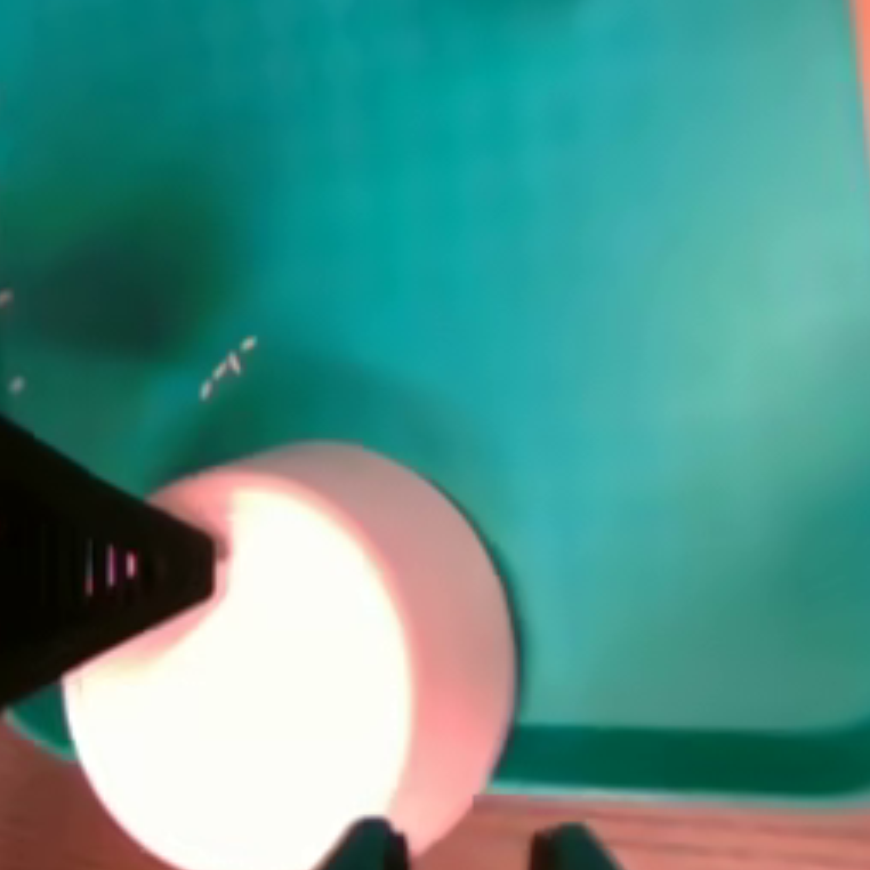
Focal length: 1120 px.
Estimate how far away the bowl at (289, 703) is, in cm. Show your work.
Physical size: about 11.5 cm
Edges: (66, 721), (508, 610)
Size in the image = sqrt((508 - 66)^2 + (721 - 610)^2) = 456 px
Distance from the camera = focal length * physical size / size in the image = 1120 * 11.5 / 456 = 28.2 cm
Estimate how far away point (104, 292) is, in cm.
33.3
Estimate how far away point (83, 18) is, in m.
0.325
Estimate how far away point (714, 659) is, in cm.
27.9
